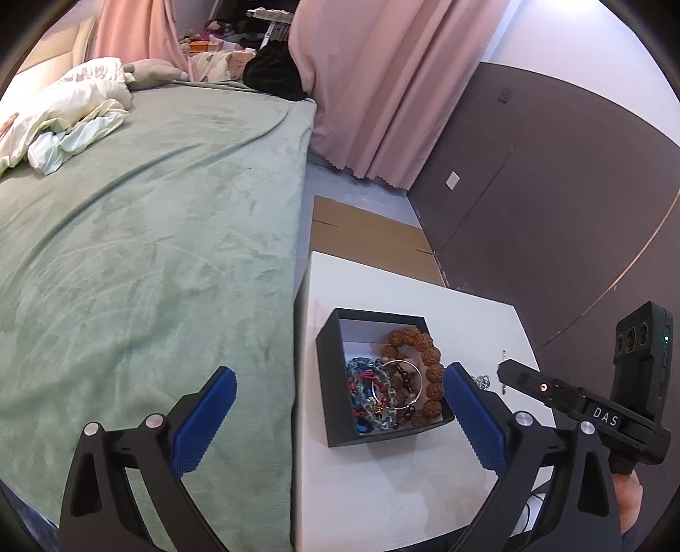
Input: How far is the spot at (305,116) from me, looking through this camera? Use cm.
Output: Its depth is about 87.5cm.
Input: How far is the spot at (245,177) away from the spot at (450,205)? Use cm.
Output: Just about 118.5cm.
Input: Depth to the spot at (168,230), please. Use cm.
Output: Approximately 29.1cm.
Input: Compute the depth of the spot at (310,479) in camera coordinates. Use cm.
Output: Maybe 17.9cm.
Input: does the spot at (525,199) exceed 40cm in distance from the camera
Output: yes
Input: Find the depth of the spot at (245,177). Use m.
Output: Roughly 0.439m.
